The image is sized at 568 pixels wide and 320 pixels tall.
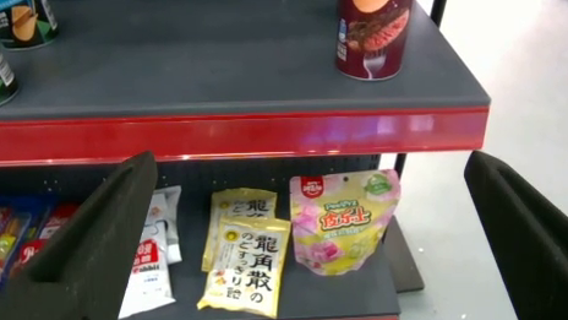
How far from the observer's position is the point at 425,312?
4.153 feet

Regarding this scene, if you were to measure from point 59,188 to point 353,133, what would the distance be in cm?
68.0

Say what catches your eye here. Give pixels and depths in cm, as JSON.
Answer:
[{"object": "maroon can", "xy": [375, 19], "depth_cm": 35.5}]

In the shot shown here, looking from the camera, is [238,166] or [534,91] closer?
[238,166]

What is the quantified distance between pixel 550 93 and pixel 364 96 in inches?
89.15

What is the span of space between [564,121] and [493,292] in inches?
46.41

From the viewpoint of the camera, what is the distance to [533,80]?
225.0 cm

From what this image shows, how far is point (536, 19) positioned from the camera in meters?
2.72

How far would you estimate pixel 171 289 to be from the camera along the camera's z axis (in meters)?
0.69

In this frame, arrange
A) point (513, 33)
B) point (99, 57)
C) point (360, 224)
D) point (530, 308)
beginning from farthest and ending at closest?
point (513, 33) > point (360, 224) > point (99, 57) > point (530, 308)

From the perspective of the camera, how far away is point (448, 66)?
42.0cm

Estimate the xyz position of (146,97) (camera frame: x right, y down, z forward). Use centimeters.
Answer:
(-12.8, -5.7, 36.9)

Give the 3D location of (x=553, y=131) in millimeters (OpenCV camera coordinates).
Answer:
(1310, -135, 1966)

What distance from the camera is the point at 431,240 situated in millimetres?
1480

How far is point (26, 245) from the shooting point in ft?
2.34

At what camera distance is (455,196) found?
1637mm

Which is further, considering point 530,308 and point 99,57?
point 99,57

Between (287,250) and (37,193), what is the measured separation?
523mm
